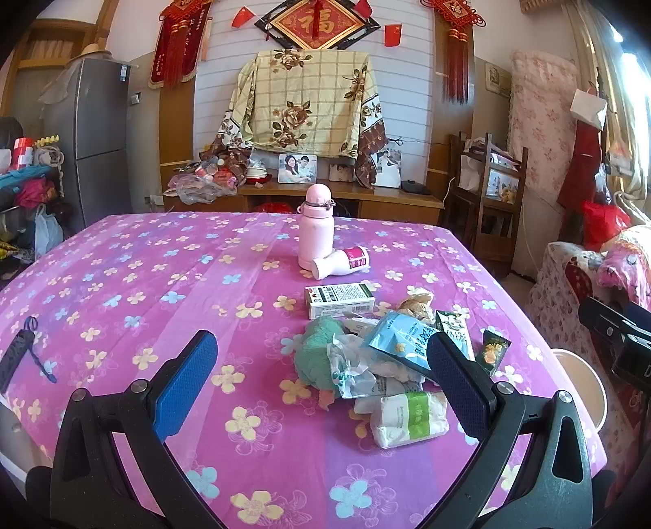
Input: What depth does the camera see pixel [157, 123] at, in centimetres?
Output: 143.5 centimetres.
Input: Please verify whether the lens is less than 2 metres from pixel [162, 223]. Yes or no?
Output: Yes.
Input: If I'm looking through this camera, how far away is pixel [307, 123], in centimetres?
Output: 141.8 centimetres.
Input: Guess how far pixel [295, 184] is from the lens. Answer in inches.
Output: 60.5 inches.
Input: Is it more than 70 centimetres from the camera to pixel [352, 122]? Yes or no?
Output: Yes.
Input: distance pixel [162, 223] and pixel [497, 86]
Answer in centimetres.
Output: 242.0 centimetres.
